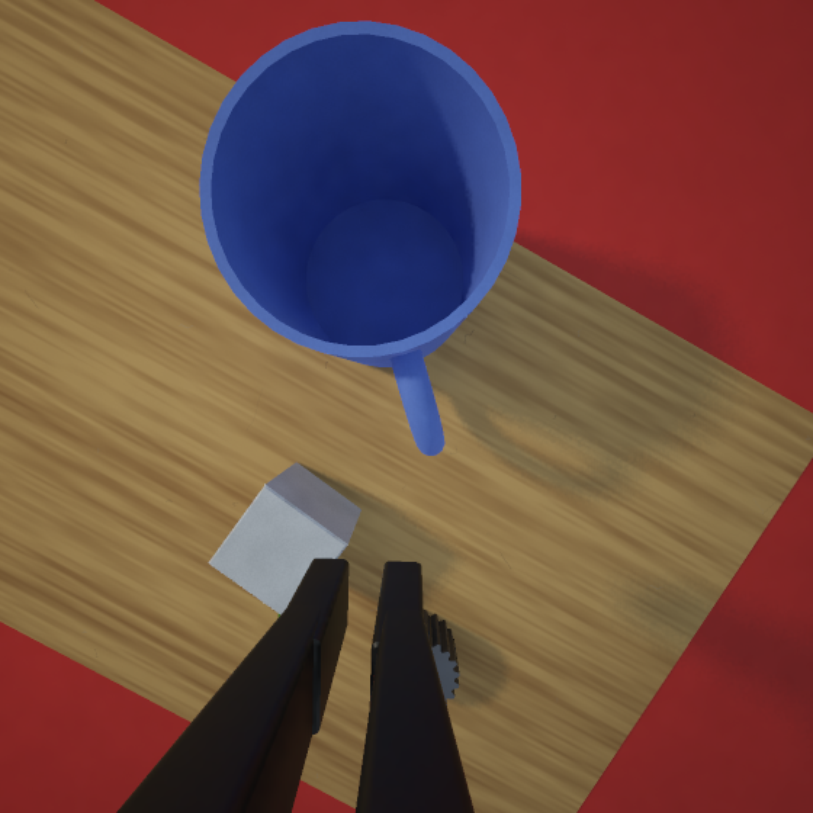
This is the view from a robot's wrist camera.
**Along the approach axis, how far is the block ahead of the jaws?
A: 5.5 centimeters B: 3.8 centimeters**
A

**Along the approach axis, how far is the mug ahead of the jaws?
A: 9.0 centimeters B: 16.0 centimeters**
A

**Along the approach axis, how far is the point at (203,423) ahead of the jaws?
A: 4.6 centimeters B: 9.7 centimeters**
B

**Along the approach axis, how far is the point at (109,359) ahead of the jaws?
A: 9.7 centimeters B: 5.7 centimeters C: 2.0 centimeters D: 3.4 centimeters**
A

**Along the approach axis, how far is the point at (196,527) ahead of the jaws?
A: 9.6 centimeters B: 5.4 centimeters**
A

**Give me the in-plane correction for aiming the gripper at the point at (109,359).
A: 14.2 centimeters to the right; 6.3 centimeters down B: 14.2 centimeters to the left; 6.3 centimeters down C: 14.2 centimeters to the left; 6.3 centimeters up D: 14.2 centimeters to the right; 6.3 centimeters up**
C

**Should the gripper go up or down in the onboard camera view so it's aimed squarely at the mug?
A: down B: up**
B

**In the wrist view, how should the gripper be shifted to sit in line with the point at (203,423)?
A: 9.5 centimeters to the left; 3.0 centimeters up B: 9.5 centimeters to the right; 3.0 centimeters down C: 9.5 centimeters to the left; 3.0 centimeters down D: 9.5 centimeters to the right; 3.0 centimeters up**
A

